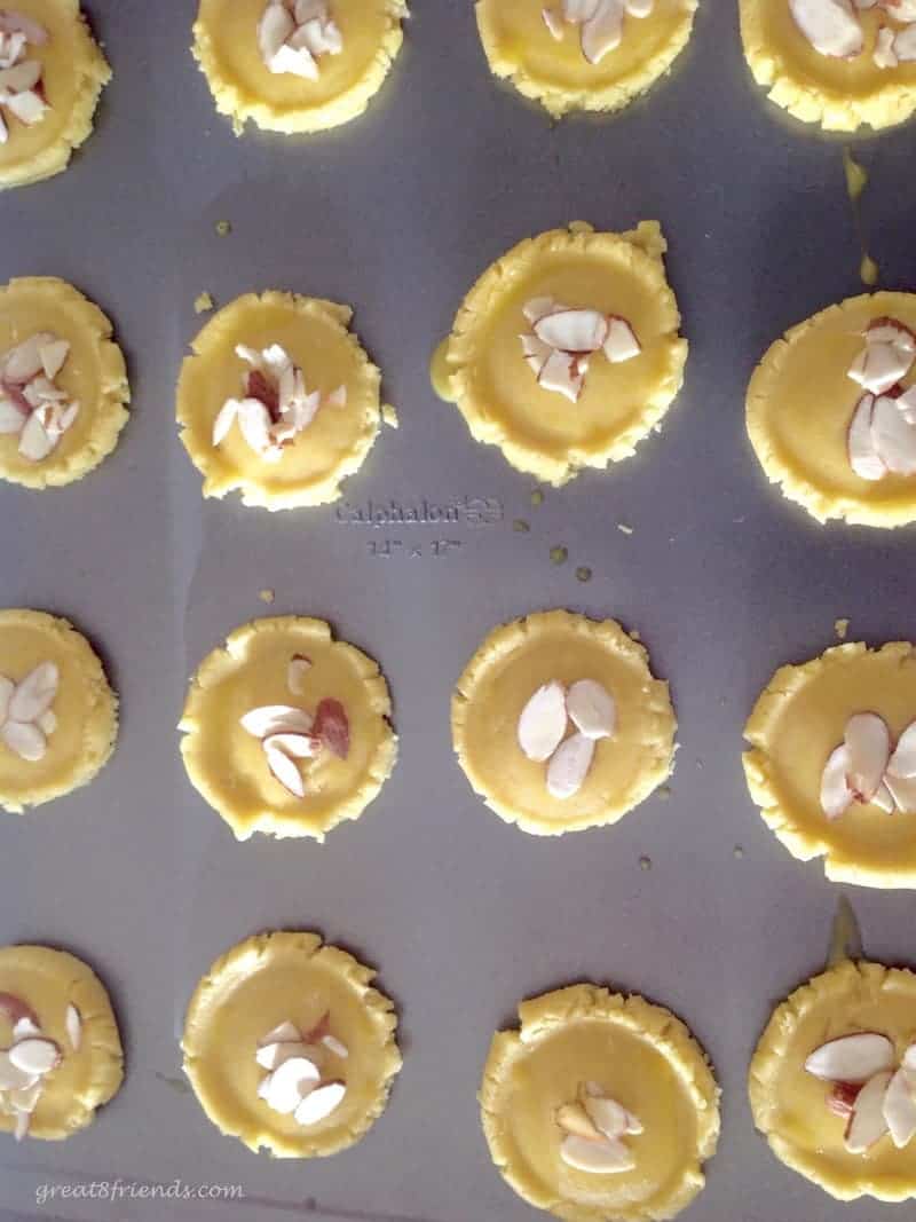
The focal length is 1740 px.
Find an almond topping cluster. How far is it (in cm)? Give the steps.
Location: (271, 403)
Endpoints: (218, 444), (298, 367)
Span in the image = √((298 - 218)² + (444 - 367)²) = 111 px
True span ≈ 2.7 cm
Distance from the camera = focal length × true span / span in the image = 1740 × 2.7 / 111 = 42.3 cm
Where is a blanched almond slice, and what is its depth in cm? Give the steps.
Location: (866, 753)
Endpoints: (865, 801), (868, 712)
Span in the image = √((868 - 865)² + (801 - 712)²) = 89 px
True span ≈ 2.0 cm
Distance from the camera = focal length × true span / span in the image = 1740 × 2.0 / 89 = 39.1 cm
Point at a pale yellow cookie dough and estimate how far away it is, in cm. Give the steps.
Location: (608, 385)
Endpoints: (500, 449), (657, 223)
Span in the image = √((657 - 500)² + (449 - 223)²) = 275 px
True span ≈ 6.4 cm
Distance from the camera = focal length × true span / span in the image = 1740 × 6.4 / 275 = 40.5 cm
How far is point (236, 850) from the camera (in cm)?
42.3
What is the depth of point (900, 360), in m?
0.384
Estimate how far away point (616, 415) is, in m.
0.403
